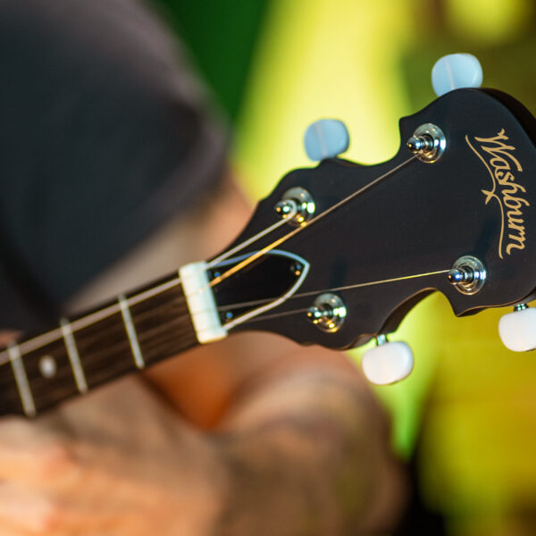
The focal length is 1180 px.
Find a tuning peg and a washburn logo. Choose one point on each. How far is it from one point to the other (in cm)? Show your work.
Tuning peg: at (456, 72), depth ≈ 44.2 cm
Washburn logo: at (504, 188), depth ≈ 43.1 cm
Difference in the image plane ≈ 4.7 cm
Depth difference = 44.2 - 43.1 = 1.1 cm
Total distance = √(difference in the image plane² + depth difference²) = √(4.7² + 1.1²) = 4.8 cm
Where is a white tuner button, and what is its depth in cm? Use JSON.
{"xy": [388, 363], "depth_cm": 46.8}
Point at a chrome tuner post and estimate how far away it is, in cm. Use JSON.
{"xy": [467, 274], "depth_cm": 44.3}
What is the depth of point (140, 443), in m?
0.644
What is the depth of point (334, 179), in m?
0.497
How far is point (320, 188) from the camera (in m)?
0.503
